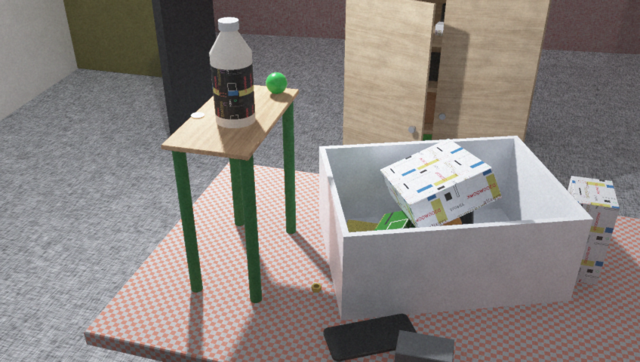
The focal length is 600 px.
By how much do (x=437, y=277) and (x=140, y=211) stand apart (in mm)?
1804

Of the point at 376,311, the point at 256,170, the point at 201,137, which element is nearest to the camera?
the point at 201,137

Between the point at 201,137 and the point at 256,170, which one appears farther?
the point at 256,170

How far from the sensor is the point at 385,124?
225.7 centimetres

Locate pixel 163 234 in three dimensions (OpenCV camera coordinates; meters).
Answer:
(-0.616, 0.212, 2.370)

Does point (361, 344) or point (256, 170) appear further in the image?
point (256, 170)

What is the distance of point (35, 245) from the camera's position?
2.309m

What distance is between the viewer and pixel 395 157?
1190 mm

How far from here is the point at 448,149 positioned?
1.108m

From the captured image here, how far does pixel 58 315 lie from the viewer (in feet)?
6.490

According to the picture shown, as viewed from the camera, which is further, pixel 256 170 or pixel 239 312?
pixel 256 170

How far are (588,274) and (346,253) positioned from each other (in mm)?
462

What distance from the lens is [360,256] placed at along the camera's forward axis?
0.934 m

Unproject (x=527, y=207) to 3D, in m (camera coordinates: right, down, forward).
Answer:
(0.400, 0.052, 1.159)

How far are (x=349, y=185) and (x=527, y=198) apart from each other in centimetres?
34.6

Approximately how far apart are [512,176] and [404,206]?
1.030ft

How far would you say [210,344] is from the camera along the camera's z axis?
3.120 ft

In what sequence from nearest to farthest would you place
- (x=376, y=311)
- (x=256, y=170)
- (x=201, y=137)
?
(x=201, y=137), (x=376, y=311), (x=256, y=170)

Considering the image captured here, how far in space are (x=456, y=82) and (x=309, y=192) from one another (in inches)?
42.91

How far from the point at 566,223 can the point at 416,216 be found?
0.235 meters

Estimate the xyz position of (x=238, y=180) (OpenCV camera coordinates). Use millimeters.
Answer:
(-159, -1, 1180)

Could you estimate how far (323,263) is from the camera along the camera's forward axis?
1127 mm

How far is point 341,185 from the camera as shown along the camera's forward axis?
1.206 m
